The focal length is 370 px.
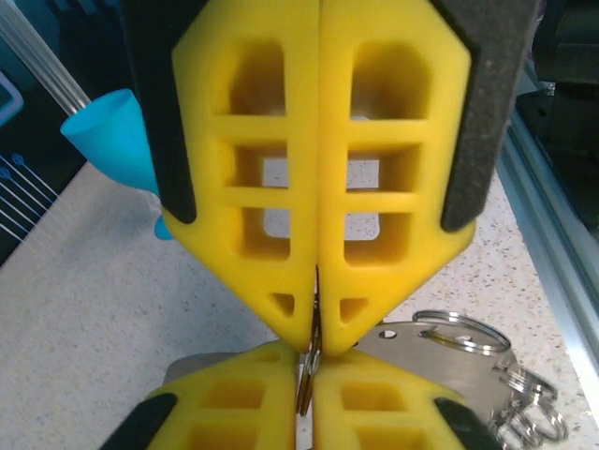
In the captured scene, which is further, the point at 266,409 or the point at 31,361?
the point at 31,361

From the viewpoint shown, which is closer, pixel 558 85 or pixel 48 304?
pixel 558 85

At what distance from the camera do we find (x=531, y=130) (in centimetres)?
38.0

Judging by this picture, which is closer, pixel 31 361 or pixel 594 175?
pixel 594 175

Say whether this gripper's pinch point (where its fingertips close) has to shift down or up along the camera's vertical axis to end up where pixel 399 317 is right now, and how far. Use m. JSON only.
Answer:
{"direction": "down", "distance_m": 0.040}

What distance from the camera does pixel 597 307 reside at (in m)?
0.250

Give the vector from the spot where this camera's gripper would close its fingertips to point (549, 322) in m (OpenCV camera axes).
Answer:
(0.173, 0.034, 0.158)

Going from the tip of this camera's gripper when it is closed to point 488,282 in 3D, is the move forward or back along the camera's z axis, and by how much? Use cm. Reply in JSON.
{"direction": "forward", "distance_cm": 19.2}

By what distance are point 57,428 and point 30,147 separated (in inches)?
20.48

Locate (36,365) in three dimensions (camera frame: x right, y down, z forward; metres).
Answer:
(-0.285, 0.152, 0.391)

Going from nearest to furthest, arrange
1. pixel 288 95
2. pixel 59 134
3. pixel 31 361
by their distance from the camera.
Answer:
1. pixel 288 95
2. pixel 31 361
3. pixel 59 134

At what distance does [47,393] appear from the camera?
359 millimetres

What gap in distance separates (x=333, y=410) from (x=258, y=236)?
3.2 centimetres

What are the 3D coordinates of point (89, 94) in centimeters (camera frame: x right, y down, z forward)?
(-42.1, -26.1, 72.3)

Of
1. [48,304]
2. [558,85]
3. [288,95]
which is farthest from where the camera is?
[48,304]

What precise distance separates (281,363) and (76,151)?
2.653ft

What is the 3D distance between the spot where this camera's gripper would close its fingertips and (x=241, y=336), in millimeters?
253

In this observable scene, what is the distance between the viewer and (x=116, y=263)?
1.536ft

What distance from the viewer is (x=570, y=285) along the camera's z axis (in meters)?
0.266

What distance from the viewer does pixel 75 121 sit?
0.394 m

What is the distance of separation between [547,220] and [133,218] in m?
0.506

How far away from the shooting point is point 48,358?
39.2cm

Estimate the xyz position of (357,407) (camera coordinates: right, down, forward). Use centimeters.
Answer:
(1.1, 3.6, 7.1)

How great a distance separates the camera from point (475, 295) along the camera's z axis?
0.282m

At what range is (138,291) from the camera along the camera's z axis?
1.373 feet

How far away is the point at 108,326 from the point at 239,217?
404 millimetres

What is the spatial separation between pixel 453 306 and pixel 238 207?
265 mm
